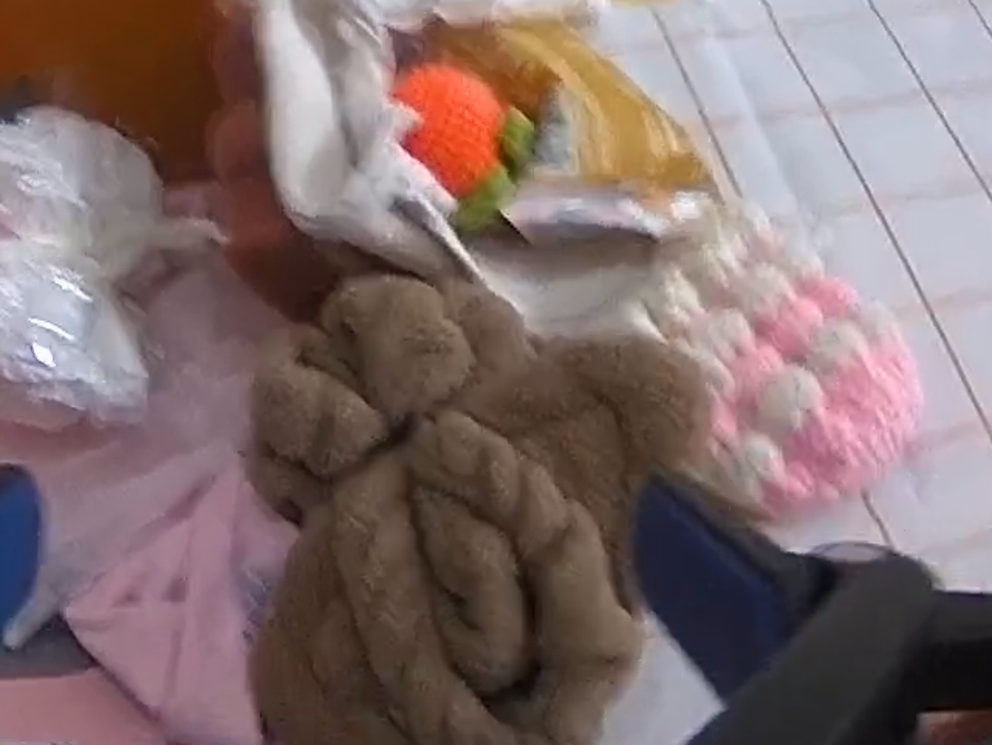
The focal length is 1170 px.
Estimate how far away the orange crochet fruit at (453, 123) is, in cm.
35.4
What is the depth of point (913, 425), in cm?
30.6
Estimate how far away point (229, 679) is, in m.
0.28
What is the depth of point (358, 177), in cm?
30.0
